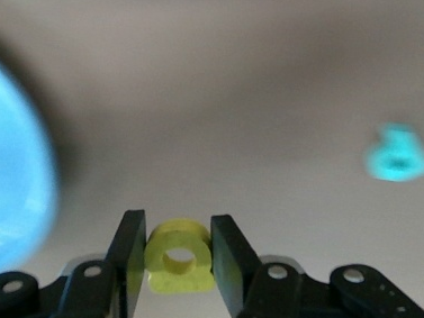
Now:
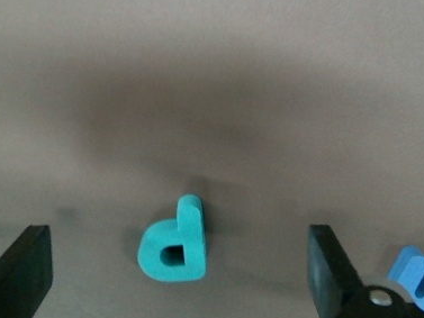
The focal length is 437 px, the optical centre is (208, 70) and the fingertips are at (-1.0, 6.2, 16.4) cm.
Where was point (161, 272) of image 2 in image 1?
[399, 176]
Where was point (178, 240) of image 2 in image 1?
[399, 155]
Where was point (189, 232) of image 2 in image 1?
[406, 148]
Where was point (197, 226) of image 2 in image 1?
[414, 143]
